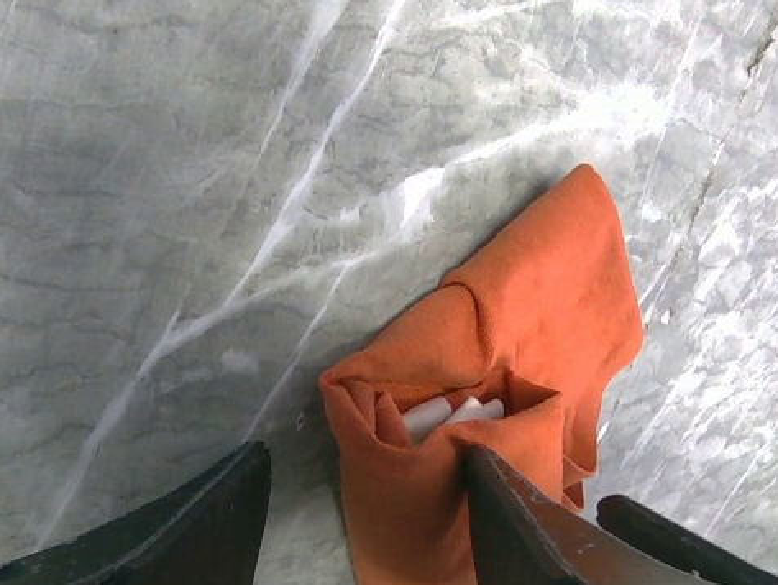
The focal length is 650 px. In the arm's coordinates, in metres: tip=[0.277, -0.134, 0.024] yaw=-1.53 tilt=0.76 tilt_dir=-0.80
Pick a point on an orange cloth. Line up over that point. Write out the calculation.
Orange cloth: pixel (532, 324)
Spot straight below the gripper: (364, 458)
Gap right in the picture: about 0.055 m
Gap up in the picture: about 0.022 m
Picture right, in the arm's axes = (cos(yaw), sin(yaw)) = (cos(-1.53), sin(-1.53)) = (0.041, -0.999)
Picture up, in the arm's axes = (-sin(yaw), cos(yaw)) = (0.999, 0.041)
Move = gap right * picture right + gap up * picture up = 0.055 * (0.041, -0.999) + 0.022 * (0.999, 0.041) = (0.024, -0.054) m
New position = tip + move = (0.277, -0.134) + (0.024, -0.054) = (0.301, -0.188) m
Length of the move = sqrt(0.024^2 + (-0.054)^2) = 0.059 m
Lined up already (within 0.02 m)? 0.059 >= 0.02, so no
